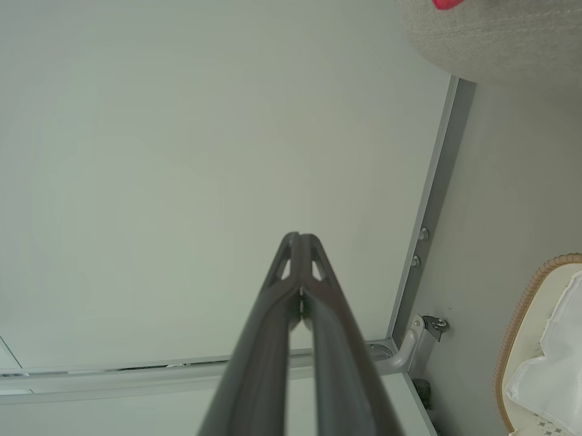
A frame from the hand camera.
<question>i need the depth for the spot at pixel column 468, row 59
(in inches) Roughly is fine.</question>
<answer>Estimated at 10 in.</answer>
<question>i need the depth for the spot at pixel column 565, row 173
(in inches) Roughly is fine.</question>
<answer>Estimated at 18 in.</answer>
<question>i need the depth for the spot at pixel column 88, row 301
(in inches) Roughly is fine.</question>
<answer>Estimated at 31 in.</answer>
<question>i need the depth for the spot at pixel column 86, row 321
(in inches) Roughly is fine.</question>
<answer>Estimated at 32 in.</answer>
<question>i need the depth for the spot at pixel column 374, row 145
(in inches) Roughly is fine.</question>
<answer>Estimated at 26 in.</answer>
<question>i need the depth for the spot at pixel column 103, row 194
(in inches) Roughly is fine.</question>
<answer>Estimated at 25 in.</answer>
